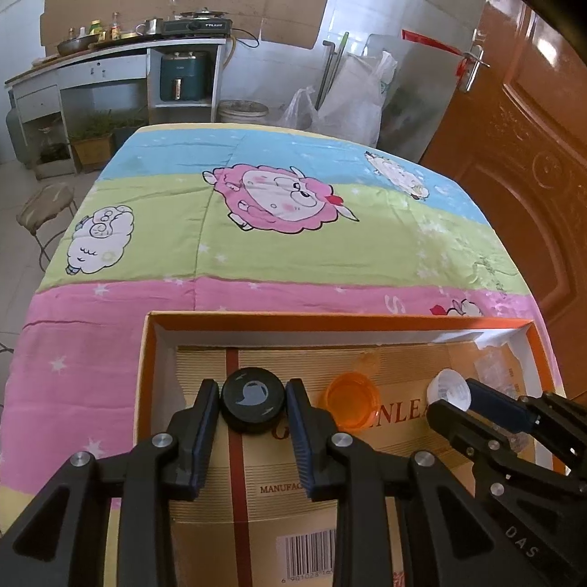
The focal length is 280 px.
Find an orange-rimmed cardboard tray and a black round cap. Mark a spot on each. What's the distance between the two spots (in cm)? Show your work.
Orange-rimmed cardboard tray: at (253, 522), depth ~ 9.8 cm
Black round cap: at (253, 394), depth ~ 11.5 cm
Gap across the image ~ 5.8 cm
Depth gap = 11.5 - 9.8 = 1.7 cm
Total distance = sqrt(gap across the image**2 + depth gap**2) = sqrt(5.8**2 + 1.7**2) = 6.0 cm
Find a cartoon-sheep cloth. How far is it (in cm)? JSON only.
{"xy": [200, 216], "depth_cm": 19.6}
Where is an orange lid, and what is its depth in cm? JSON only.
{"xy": [351, 398], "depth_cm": 12.7}
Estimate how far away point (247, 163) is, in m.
0.249
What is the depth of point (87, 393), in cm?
11.8
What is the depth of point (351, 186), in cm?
25.1
